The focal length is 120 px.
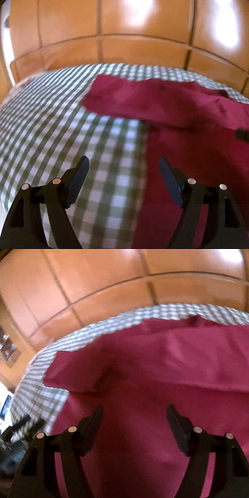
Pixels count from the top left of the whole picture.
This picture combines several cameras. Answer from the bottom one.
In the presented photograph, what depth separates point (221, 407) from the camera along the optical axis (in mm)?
125

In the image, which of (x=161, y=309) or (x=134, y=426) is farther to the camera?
(x=161, y=309)

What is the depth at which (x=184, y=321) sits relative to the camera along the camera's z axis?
25.3cm

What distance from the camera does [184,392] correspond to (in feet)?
0.525

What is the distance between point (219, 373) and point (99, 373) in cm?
23.0

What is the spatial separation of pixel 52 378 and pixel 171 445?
1.026 feet

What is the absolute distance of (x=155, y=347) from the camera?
0.725ft

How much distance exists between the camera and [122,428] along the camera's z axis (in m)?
0.161

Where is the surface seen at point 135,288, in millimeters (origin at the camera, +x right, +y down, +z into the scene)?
(34, -313, 352)

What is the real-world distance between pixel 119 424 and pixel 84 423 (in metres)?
0.095

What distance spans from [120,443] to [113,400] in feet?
0.241

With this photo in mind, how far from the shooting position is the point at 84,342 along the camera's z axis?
0.459 m

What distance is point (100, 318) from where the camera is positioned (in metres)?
0.517

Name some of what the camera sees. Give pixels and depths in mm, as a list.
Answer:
- garment [172,371]: 185 mm

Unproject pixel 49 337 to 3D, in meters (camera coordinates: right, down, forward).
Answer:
(-0.550, -0.259, 0.701)

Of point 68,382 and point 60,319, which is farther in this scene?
point 60,319

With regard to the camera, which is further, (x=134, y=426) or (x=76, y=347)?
(x=76, y=347)

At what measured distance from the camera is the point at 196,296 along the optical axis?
0.953 feet
